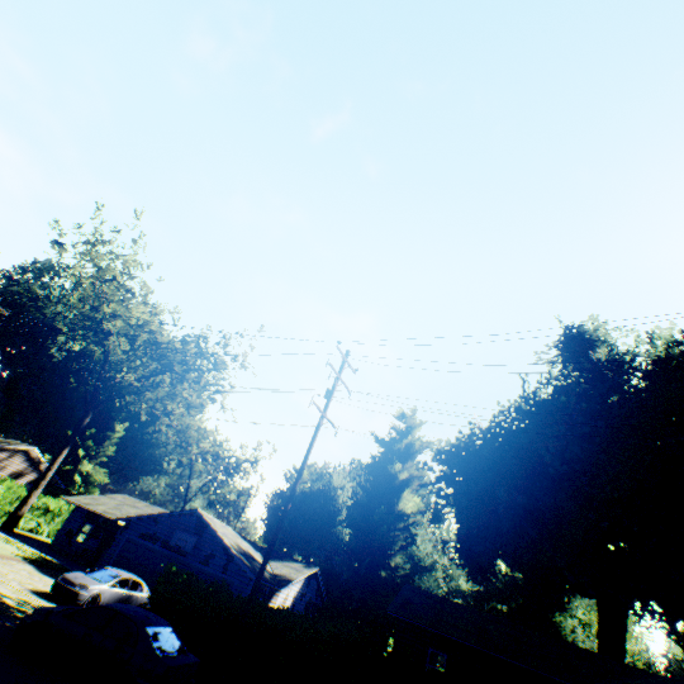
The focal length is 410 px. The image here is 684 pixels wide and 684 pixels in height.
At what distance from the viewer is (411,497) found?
41341mm

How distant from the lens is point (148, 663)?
396 inches

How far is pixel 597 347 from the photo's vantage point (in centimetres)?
3355

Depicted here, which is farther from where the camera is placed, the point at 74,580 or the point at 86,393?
the point at 86,393

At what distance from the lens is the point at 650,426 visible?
24922mm

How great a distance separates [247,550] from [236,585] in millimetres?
4457

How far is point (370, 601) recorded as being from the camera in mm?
36301

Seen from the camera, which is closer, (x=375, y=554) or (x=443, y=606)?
(x=443, y=606)

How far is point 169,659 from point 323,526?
159 feet

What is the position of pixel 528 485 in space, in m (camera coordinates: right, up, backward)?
(14.34, -10.96, -31.39)

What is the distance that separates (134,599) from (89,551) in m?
16.0

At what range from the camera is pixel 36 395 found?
73271 millimetres

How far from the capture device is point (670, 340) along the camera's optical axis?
1087 inches

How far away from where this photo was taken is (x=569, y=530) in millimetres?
27382

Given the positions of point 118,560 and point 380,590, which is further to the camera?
point 380,590

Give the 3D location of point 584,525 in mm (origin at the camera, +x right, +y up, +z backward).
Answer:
(15975, -11988, -27025)

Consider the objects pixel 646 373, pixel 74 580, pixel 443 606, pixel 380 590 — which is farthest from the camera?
pixel 380 590

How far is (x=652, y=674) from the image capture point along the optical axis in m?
25.0

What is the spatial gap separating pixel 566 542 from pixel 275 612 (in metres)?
21.3

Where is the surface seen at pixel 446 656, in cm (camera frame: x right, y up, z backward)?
(601, -1799, -2395)

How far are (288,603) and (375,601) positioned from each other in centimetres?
955

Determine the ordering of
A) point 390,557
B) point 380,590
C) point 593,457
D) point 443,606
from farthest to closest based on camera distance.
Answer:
point 390,557
point 380,590
point 443,606
point 593,457

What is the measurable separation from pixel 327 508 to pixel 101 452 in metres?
34.6
